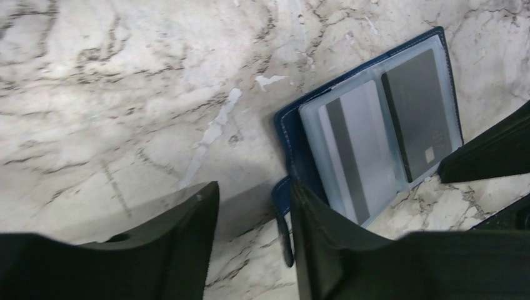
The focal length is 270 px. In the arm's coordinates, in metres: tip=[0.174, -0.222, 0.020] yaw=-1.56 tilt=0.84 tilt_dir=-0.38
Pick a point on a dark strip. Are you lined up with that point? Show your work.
Dark strip: pixel (335, 112)
Where the gripper would land if it went straight down: (246, 182)
Error right in the image ≈ 0.048 m
Error up in the image ≈ 0.040 m
Image right, in the arm's axes = (cos(yaw), sin(yaw)) = (cos(-1.56), sin(-1.56)) = (0.011, -1.000)
Image up, in the arm's axes = (-sin(yaw), cos(yaw)) = (1.000, 0.011)
Move = error right × image right + error up × image up = 0.048 × (0.011, -1.000) + 0.040 × (1.000, 0.011) = (0.041, -0.048) m
Goal = tip + move = (0.174, -0.222) + (0.041, -0.048) = (0.215, -0.270) m
Distance to move = √(0.041² + (-0.048)²) = 0.063 m
Lined up (within 0.02 m)? 0.063 ≥ 0.02, so no
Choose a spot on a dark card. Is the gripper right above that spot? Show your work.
Dark card: pixel (411, 81)
Where the gripper would land if it went straight down: (246, 182)
Error right in the image ≈ 0.120 m
Error up in the image ≈ 0.065 m
Image right, in the arm's axes = (cos(yaw), sin(yaw)) = (cos(-1.56), sin(-1.56)) = (0.011, -1.000)
Image up, in the arm's axes = (-sin(yaw), cos(yaw)) = (1.000, 0.011)
Move = error right × image right + error up × image up = 0.120 × (0.011, -1.000) + 0.065 × (1.000, 0.011) = (0.066, -0.119) m
Goal = tip + move = (0.174, -0.222) + (0.066, -0.119) = (0.240, -0.341) m
Distance to move = √(0.066² + (-0.119)²) = 0.136 m
Lined up (within 0.02 m)? 0.136 ≥ 0.02, so no
